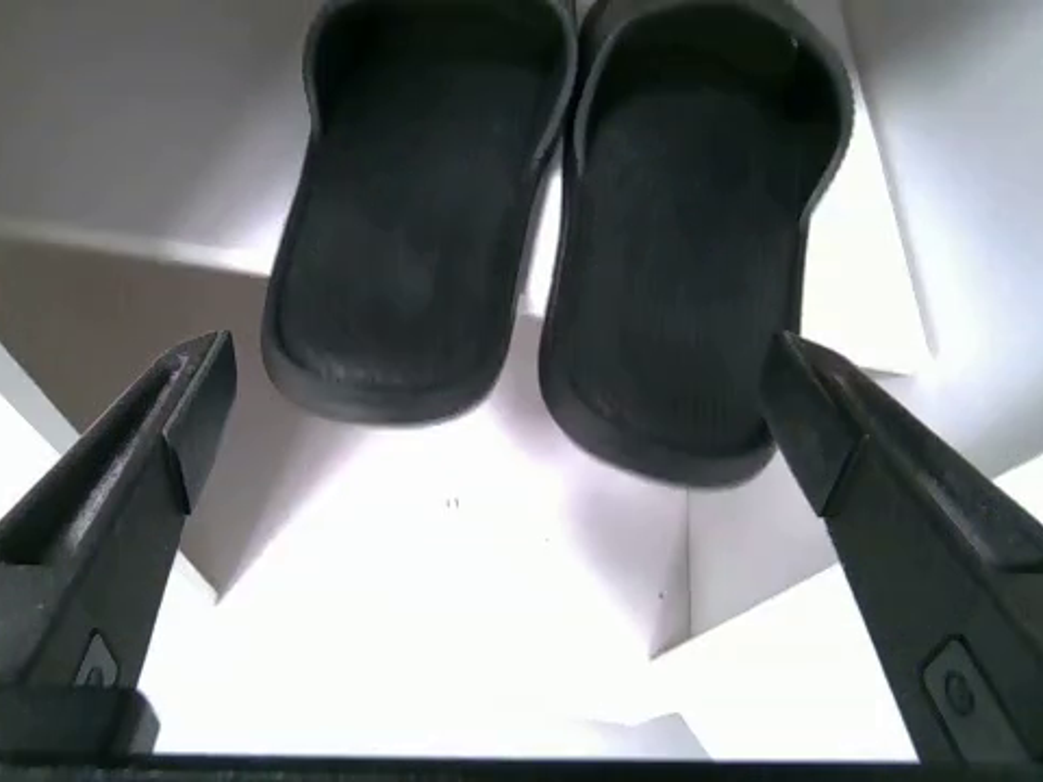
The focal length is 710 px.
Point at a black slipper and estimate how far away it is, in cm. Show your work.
Position in the image: (715, 101)
Opposite edges: (566, 217), (802, 253)
Span in the image = √((802 − 566)² + (253 − 217)²) = 239 px
True span ≈ 8.0 cm
Distance from the camera = focal length × true span / span in the image = 710 × 8.0 / 239 = 23.8 cm
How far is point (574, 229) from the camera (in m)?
0.239
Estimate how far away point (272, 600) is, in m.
0.398
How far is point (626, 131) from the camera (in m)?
0.254
